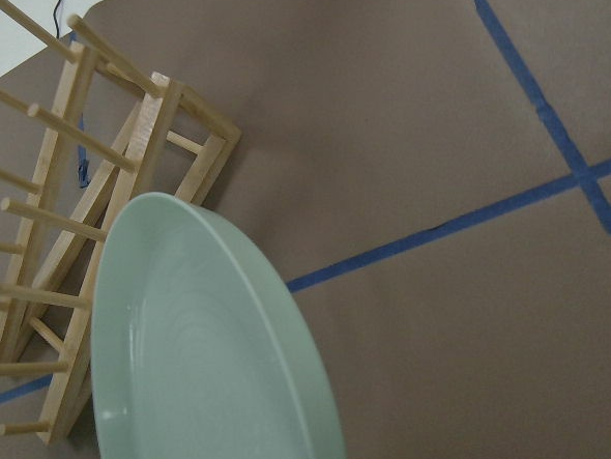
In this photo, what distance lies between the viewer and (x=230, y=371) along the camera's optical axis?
0.714 feet

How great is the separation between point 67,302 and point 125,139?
0.171 m

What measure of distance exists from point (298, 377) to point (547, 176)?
0.799 feet

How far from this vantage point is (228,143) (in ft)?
1.376

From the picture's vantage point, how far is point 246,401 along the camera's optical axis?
8.25 inches

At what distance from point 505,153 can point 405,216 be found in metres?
0.080

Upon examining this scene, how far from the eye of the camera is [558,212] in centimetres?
31.0

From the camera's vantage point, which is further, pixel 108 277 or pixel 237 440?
pixel 108 277

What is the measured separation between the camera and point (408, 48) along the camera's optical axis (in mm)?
388

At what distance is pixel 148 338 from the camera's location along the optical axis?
0.872 feet

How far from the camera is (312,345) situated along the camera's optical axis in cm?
16.6

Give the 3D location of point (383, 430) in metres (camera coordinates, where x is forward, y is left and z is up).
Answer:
(0.315, -0.051, -0.132)

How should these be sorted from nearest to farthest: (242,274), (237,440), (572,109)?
(242,274)
(237,440)
(572,109)

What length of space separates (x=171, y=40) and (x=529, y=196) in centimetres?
38.3

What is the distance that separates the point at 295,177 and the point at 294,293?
0.314 feet

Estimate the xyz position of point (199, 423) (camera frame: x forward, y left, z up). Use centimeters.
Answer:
(23.5, 5.2, -9.5)

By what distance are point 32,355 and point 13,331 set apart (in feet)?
0.103

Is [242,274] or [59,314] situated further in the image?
[59,314]

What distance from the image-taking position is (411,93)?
1.230 ft

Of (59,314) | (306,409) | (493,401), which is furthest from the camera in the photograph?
(59,314)

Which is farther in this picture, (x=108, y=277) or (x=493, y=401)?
(x=493, y=401)

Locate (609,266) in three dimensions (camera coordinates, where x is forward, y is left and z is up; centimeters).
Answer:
(29.0, -18.2, -2.2)

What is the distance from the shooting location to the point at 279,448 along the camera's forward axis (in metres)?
0.194
